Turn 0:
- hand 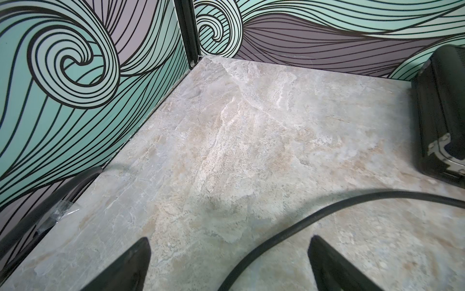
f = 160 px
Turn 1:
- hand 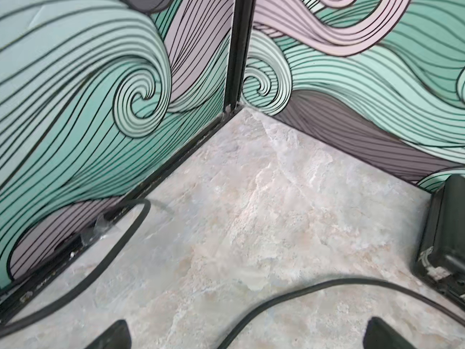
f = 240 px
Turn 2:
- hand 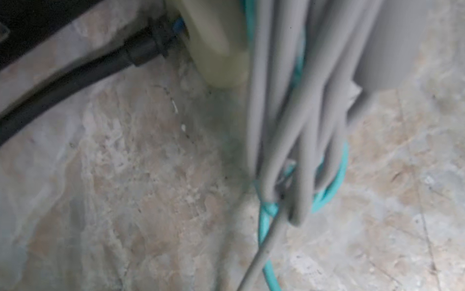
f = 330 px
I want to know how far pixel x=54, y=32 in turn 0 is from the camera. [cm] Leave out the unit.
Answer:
18.9
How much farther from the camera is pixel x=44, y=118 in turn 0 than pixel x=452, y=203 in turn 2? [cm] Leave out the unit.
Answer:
6.2
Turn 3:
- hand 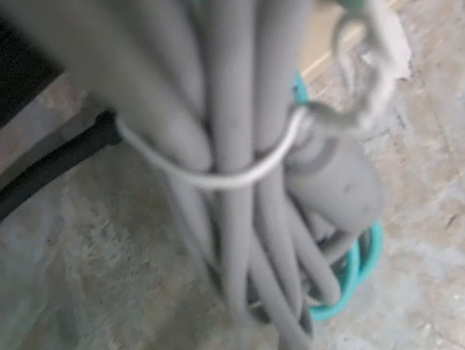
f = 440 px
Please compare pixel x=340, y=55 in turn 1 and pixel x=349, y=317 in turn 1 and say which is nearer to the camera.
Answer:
pixel x=349, y=317 in turn 1
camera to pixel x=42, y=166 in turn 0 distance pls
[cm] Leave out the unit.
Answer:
20.5
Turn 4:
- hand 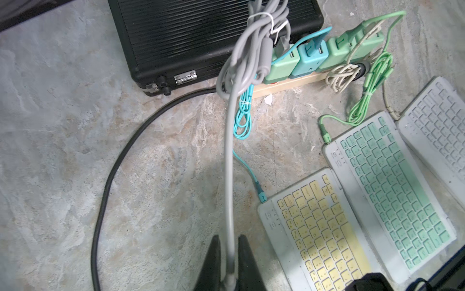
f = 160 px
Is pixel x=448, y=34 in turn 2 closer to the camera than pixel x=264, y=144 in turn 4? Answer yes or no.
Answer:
Yes.
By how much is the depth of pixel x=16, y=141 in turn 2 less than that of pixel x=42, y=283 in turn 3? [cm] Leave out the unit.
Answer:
2.2
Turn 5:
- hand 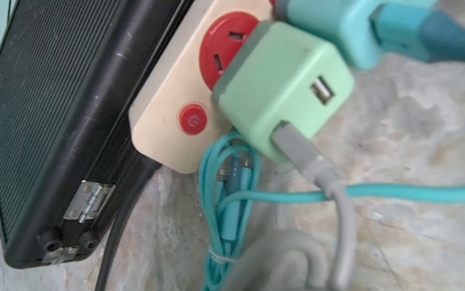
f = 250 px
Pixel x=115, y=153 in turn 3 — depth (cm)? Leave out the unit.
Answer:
14.4
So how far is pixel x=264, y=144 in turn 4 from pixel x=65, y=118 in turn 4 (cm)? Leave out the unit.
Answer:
32.5
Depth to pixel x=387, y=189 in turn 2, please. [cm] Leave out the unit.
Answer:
13.5
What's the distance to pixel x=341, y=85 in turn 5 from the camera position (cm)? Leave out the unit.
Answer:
9.4
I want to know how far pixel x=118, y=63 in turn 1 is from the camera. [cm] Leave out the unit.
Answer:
29.8
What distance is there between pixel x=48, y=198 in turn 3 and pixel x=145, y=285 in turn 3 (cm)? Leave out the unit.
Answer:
4.1
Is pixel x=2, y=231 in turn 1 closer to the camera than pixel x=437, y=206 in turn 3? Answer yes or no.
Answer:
No.
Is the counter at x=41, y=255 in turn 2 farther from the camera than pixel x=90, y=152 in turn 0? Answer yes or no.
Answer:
No.
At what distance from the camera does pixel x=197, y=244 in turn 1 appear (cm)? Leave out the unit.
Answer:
31.0
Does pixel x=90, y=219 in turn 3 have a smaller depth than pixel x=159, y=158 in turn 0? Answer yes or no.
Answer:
Yes.
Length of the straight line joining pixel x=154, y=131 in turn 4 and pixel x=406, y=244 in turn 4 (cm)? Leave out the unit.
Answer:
46.7
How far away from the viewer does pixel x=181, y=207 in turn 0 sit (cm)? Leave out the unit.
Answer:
18.4
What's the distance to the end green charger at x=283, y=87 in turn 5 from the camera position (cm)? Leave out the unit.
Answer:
9.0
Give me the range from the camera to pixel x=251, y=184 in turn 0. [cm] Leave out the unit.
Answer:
19.6
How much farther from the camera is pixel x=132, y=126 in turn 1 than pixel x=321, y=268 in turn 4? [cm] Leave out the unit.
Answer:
9.3
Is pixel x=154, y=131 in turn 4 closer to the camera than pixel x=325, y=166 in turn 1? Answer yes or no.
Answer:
Yes.
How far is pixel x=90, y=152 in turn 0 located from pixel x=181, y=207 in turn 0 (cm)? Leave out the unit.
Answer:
18.6
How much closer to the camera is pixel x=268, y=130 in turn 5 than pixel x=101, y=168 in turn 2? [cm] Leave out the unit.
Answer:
3.3
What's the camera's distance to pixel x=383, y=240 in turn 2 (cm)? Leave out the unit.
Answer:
13.2
